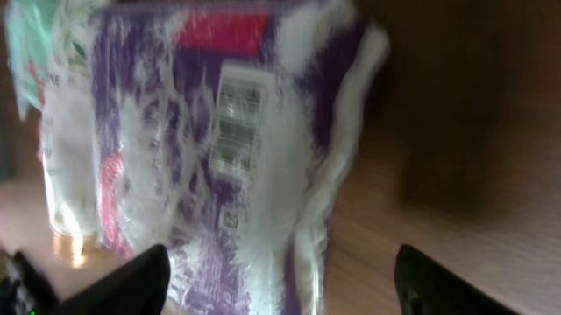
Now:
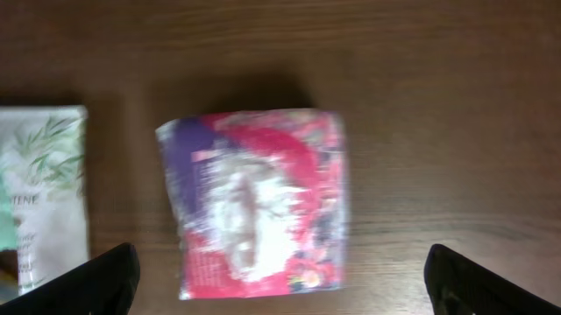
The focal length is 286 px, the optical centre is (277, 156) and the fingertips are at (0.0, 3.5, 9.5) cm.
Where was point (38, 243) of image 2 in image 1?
[57, 132]
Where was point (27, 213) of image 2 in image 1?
[50, 93]
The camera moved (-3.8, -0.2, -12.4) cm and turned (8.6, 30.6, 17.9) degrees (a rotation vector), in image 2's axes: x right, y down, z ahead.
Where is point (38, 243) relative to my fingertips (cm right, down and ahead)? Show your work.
Match in image 1: (57, 132)
Lens distortion: small
With the camera's turn undone = (57, 132) rotated by (-8.6, -30.6, -17.9) degrees = (-433, 367)
Disparity in x = -433 - 38 = -471 px
Pixels from centre = -433 - 277 = -710 px
Depth = (focal length * move right - pixels from centre * move ahead) / disparity = (286 * (-3.8) - (-710) * (-12.4)) / (-471) = (-1086.8 - 8804) / (-471) = -9890.8 / (-471) = 21.0 cm
Right of the camera ≈ -17.9 cm
Down from the camera ≈ 6.5 cm
Offset = (right, down, depth) - fingertips = (-17.9, 6.5, 21.0) - (0.0, 3.5, 9.5) = (-17.9, 3.0, 11.5) cm
Is that point where the fingertips would close? no
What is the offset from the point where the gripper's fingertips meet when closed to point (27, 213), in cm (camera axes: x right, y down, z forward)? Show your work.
Match in image 1: (50, 93)
Lens distortion: small
With the camera's turn undone = (50, 93) rotated by (-8.6, -30.6, -17.9) degrees = (-482, 292)
Disparity in x = -482 - 27 = -509 px
Pixels from centre = -482 - 277 = -759 px
Depth = (focal length * move right - pixels from centre * move ahead) / disparity = (286 * (-3.8) - (-759) * (-12.4)) / (-509) = (-1086.8 - 9411.6) / (-509) = -10498.4 / (-509) = 20.6 cm
Right of the camera ≈ -18.3 cm
Down from the camera ≈ 4.2 cm
Offset = (right, down, depth) - fingertips = (-18.3, 4.2, 20.6) - (0.0, 3.5, 9.5) = (-18.3, 0.7, 11.1) cm
Is that point where the fingertips would close? no
